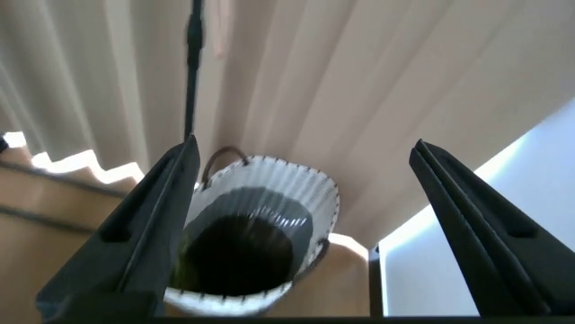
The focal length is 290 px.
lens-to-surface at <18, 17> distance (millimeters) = 709
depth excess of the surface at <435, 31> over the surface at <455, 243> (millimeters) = 455
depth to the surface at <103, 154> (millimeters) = 1056
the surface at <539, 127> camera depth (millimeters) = 734
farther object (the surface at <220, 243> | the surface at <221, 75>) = surface at <220, 243>
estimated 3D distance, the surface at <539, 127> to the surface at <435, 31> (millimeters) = 411
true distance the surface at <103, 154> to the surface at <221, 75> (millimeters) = 623
